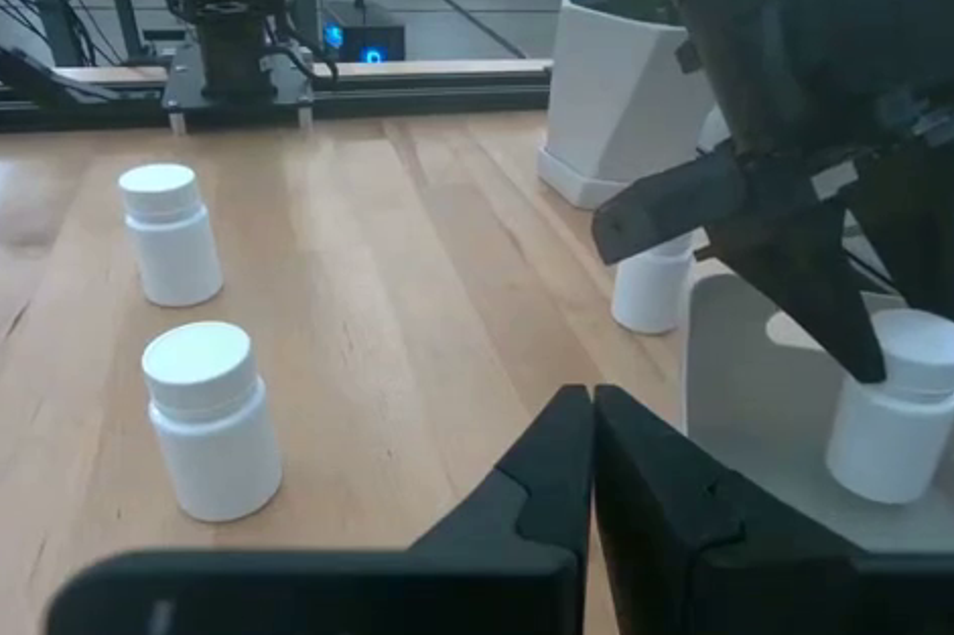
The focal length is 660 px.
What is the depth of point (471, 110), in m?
0.676
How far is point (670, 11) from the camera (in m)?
0.454
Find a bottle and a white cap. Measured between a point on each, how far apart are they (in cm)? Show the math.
Bottle: at (165, 220), depth ≈ 34.0 cm
White cap: at (928, 345), depth ≈ 23.9 cm
Offset across the image ≈ 34.1 cm
Depth offset = 34.0 - 23.9 = 10.1 cm
Total distance = √(offset across the image² + depth offset²) = √(34.1² + 10.1²) = 35.6 cm
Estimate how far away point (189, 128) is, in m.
0.572
